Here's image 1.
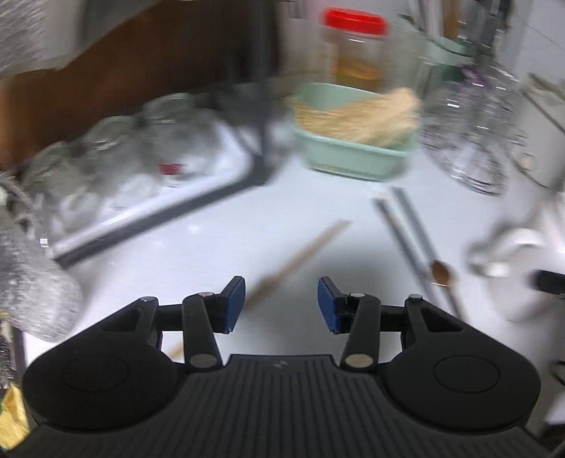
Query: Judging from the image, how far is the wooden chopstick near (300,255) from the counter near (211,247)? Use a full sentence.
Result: Going straight from the wooden chopstick near (300,255) to the counter near (211,247) covers 3 inches.
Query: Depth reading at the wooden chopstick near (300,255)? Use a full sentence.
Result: The scene depth at the wooden chopstick near (300,255) is 9 inches.
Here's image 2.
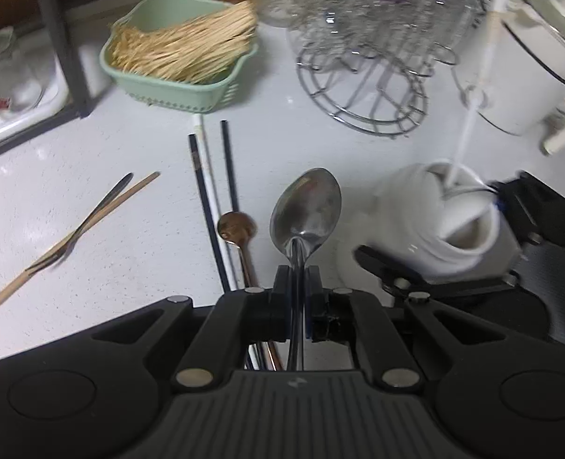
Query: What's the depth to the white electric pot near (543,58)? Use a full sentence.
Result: Along the camera's viewing axis, the white electric pot near (543,58) is 11 inches out.
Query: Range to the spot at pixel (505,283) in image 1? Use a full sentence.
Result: The scene depth at the spot at pixel (505,283) in image 1 is 8 inches.
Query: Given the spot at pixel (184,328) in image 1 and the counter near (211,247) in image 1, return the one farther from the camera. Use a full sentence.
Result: Between the spot at pixel (184,328) in image 1 and the counter near (211,247) in image 1, the more distant from the lens is the counter near (211,247) in image 1.
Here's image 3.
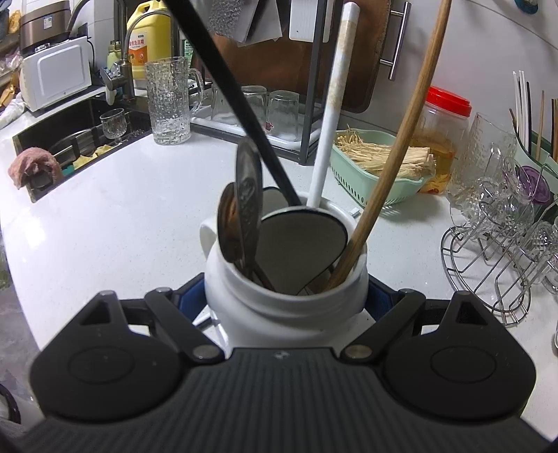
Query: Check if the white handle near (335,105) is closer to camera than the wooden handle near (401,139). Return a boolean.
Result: false
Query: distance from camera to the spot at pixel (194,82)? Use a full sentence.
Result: The camera is separated from the spot at pixel (194,82) by 18 inches.
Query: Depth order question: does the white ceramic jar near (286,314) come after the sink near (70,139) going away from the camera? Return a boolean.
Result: false
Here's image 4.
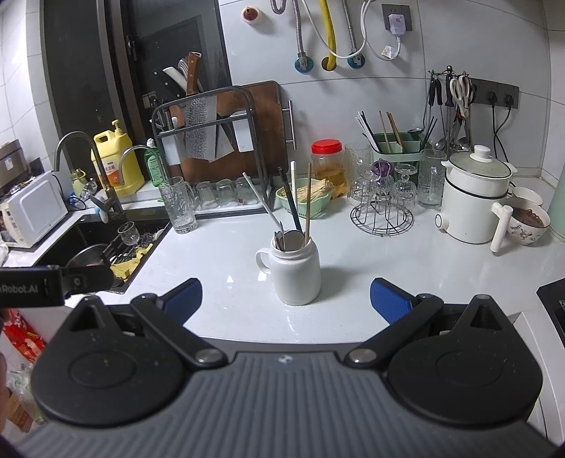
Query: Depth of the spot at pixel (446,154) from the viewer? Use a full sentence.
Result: The scene depth at the spot at pixel (446,154) is 24 inches.
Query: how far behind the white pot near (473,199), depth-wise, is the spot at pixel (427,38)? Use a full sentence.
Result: The spot at pixel (427,38) sits deeper in the scene than the white pot near (473,199), by 5 inches.
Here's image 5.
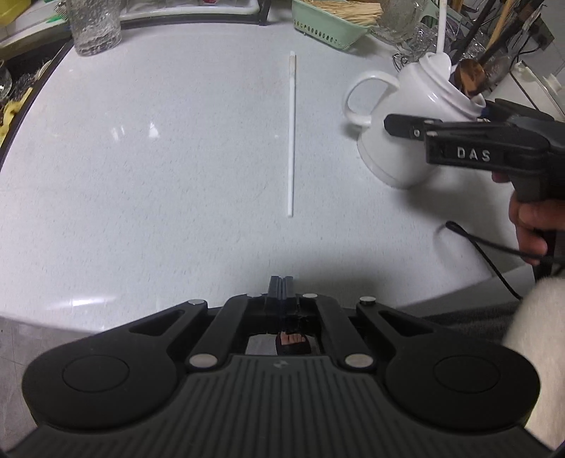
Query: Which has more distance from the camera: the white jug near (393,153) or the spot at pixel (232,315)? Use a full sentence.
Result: Of the spot at pixel (232,315) and the white jug near (393,153), the one farther from the camera is the white jug near (393,153).
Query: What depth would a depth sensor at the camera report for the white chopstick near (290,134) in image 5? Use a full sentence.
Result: The white chopstick near (290,134) in image 5 appears at a camera distance of 10 inches.
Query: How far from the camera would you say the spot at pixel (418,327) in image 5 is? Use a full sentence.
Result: The spot at pixel (418,327) in image 5 sits 3 inches from the camera.
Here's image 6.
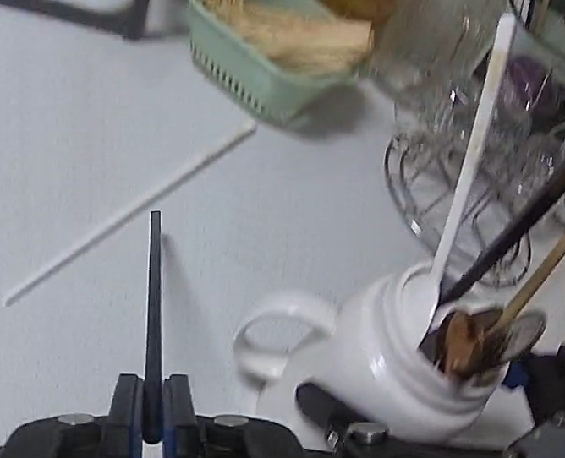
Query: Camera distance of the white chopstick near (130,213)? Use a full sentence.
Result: From the lens, the white chopstick near (130,213) is about 16 inches away.
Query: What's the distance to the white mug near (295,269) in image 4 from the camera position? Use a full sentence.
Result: Relative to the camera, the white mug near (295,269) in image 4 sits at a depth of 16 inches.
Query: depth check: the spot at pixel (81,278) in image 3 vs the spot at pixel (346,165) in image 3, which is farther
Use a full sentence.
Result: Of the spot at pixel (81,278) in image 3 and the spot at pixel (346,165) in image 3, the one with the larger depth is the spot at pixel (346,165) in image 3.
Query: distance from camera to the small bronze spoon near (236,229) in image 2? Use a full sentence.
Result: From where the picture was taken, the small bronze spoon near (236,229) in image 2 is about 11 inches away.
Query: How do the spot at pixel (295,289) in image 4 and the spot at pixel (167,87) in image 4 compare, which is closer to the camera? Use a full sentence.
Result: Depth-wise, of the spot at pixel (295,289) in image 4 and the spot at pixel (167,87) in image 4, the nearer is the spot at pixel (295,289) in image 4.
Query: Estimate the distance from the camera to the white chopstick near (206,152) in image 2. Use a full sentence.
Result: From the lens, the white chopstick near (206,152) in image 2 is about 12 inches away.
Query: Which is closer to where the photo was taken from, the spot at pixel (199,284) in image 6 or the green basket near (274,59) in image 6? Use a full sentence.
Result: Of the spot at pixel (199,284) in image 6 and the green basket near (274,59) in image 6, the one in front from the camera's view is the spot at pixel (199,284) in image 6.
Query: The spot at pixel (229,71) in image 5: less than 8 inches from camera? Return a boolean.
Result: false
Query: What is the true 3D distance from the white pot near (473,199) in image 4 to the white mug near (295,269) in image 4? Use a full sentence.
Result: The white pot near (473,199) in image 4 and the white mug near (295,269) in image 4 sit about 16 inches from each other.
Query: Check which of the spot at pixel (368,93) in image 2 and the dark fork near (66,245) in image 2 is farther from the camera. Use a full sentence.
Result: Of the spot at pixel (368,93) in image 2 and the dark fork near (66,245) in image 2, the one sitting further away is the spot at pixel (368,93) in image 2.
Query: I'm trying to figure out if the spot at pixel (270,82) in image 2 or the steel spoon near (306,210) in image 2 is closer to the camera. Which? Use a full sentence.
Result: Between the spot at pixel (270,82) in image 2 and the steel spoon near (306,210) in image 2, the one more in the foreground is the steel spoon near (306,210) in image 2.
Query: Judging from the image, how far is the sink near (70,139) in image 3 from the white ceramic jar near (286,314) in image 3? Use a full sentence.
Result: The distance of the sink near (70,139) in image 3 from the white ceramic jar near (286,314) in image 3 is about 29 inches.
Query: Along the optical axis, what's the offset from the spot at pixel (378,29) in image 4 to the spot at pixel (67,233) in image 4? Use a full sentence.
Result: The spot at pixel (67,233) in image 4 is farther from the camera than the spot at pixel (378,29) in image 4 by 13 inches.
